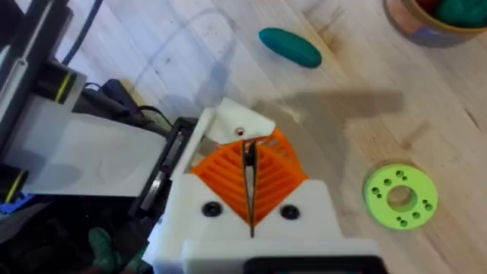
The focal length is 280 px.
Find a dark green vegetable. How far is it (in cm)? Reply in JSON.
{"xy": [289, 46], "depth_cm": 36.6}
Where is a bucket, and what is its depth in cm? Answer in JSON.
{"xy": [430, 18], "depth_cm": 27.3}
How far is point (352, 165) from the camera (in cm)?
39.8
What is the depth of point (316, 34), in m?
0.388
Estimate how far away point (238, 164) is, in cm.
16.8
